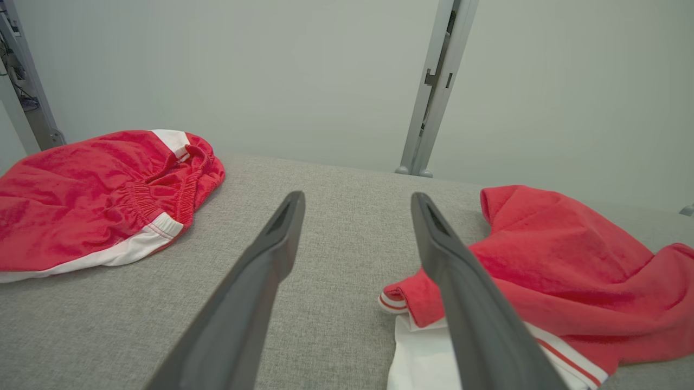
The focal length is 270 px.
farther from camera: the grey metal post at (433, 86) or the garment at (569, 271)?
The grey metal post

farther from camera: the spot at pixel (104, 165) or the spot at pixel (558, 215)?
The spot at pixel (104, 165)

farther from camera: the spot at pixel (400, 195) or the spot at pixel (395, 330)?
The spot at pixel (400, 195)

farther from camera: the spot at pixel (311, 54) or the spot at pixel (150, 149)?
The spot at pixel (311, 54)

Camera distance of the spot at pixel (328, 292)?
21.6 cm

